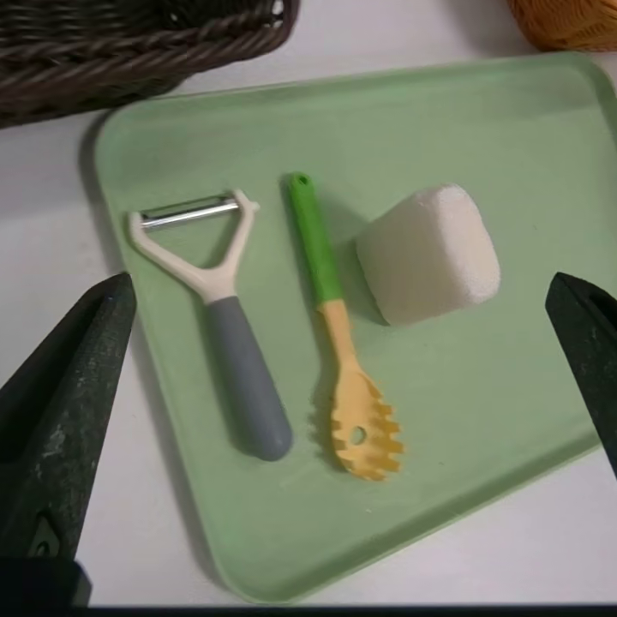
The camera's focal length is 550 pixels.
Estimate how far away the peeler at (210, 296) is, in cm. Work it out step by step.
True size ~ 12.2 cm
Edges: (190, 201), (239, 425)
Apparent size = sqrt((239 - 190)**2 + (425 - 201)**2) = 229 px
Depth = focal length * true size / apparent size = 550 * 12.2 / 229 = 29.3 cm
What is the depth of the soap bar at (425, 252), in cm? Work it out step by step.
True size ~ 5.8 cm
Edges: (406, 198), (447, 311)
Apparent size = sqrt((447 - 406)**2 + (311 - 198)**2) = 120 px
Depth = focal length * true size / apparent size = 550 * 5.8 / 120 = 26.6 cm
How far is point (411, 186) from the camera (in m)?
0.350
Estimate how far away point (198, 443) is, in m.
0.281
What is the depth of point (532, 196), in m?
0.381
